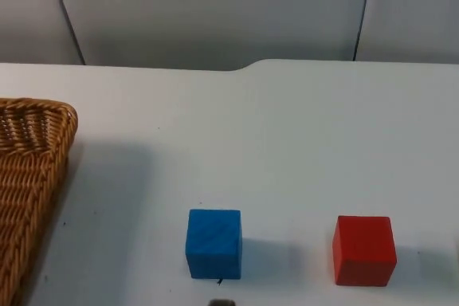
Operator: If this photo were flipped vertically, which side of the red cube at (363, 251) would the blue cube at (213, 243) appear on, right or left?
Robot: left
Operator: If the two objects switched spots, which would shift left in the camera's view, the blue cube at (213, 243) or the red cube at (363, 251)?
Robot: the red cube
